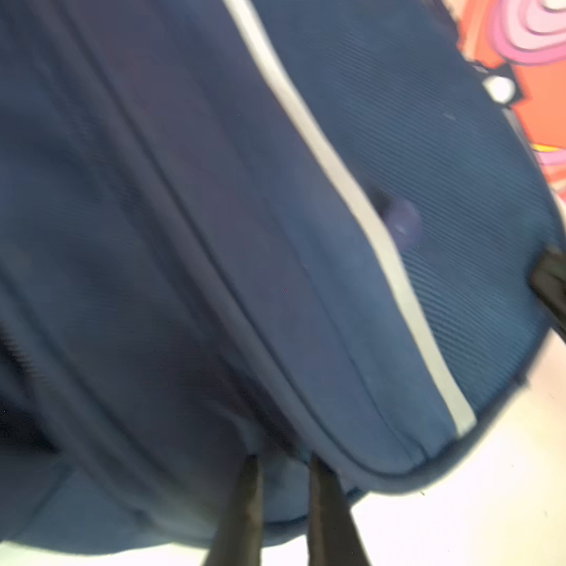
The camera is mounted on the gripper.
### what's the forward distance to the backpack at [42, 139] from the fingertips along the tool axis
16 mm forward.

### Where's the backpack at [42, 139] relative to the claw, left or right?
That's left.

